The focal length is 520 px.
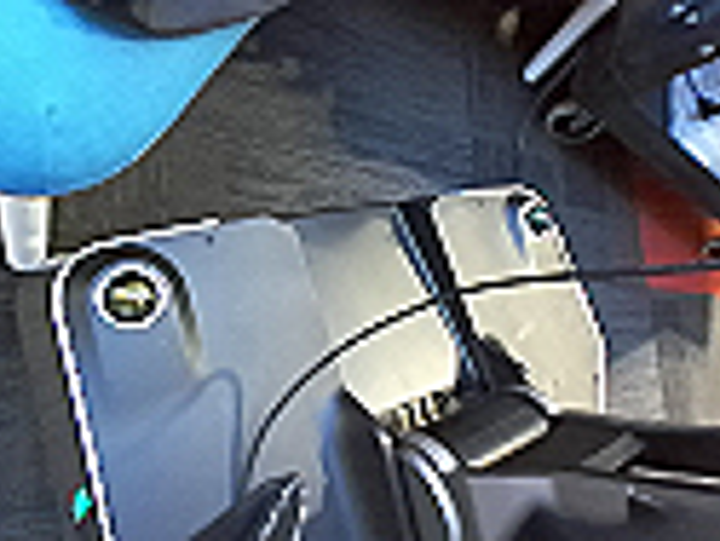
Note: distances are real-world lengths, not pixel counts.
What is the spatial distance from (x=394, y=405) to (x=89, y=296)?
31.8 centimetres

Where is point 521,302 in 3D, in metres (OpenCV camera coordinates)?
(0.215, 0.043, 0.687)

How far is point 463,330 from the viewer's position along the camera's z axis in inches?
25.02

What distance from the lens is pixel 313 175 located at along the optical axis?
85.7 centimetres

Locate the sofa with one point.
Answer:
(31, 89)

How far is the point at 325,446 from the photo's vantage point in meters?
0.480

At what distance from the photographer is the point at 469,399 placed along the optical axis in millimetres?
597

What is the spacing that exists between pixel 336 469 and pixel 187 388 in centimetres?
15.7

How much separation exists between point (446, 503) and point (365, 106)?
2.364ft

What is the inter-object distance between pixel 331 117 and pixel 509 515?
27.73 inches

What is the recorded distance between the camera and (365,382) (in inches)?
21.77

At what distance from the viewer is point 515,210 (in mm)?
733

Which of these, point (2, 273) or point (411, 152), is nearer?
point (2, 273)

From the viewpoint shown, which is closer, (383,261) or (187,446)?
(187,446)

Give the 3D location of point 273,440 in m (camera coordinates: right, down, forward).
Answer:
(-0.077, 0.152, 0.457)

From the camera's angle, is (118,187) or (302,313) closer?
(302,313)

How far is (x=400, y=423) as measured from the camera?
551 mm

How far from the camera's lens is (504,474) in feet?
1.262
